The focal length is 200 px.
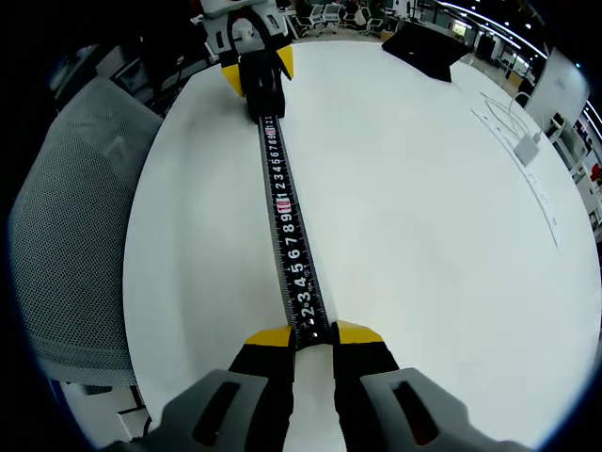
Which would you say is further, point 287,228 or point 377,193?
point 377,193

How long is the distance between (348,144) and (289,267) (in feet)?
0.464

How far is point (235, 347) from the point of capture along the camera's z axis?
0.123m

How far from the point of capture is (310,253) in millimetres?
139

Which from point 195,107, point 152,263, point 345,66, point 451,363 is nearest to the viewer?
point 451,363

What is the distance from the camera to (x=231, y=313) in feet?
0.438

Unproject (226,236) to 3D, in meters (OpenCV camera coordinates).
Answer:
(-0.070, 0.005, 0.158)

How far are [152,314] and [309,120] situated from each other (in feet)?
0.886

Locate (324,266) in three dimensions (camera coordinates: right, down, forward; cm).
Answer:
(1.2, 2.6, 14.5)

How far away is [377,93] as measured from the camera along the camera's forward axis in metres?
0.241

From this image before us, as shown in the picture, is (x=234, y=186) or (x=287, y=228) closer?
(x=287, y=228)

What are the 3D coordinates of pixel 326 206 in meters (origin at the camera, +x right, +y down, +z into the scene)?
(0.015, -0.020, 0.164)

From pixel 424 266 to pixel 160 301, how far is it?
23.2cm

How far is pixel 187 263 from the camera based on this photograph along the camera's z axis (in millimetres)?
151

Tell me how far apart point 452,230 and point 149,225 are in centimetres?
31.2

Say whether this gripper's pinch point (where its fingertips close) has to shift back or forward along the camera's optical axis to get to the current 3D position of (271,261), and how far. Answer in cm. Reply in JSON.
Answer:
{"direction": "forward", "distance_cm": 2.3}

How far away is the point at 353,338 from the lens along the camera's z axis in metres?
0.087

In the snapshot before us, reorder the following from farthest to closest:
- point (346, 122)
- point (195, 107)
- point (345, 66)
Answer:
point (345, 66) → point (195, 107) → point (346, 122)

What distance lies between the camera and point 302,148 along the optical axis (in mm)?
193

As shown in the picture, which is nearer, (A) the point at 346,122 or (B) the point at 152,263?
(B) the point at 152,263

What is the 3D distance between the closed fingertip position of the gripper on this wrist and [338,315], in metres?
0.017

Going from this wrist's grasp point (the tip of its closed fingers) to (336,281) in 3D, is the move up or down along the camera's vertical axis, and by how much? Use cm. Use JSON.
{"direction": "up", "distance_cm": 2.6}

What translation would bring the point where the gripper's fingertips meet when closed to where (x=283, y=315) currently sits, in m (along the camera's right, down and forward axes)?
(-0.022, -0.002, 0.006)

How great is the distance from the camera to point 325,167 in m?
0.181

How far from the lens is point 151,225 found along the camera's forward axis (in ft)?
0.556

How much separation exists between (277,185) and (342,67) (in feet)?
1.065

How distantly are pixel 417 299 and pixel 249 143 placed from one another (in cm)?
22.4
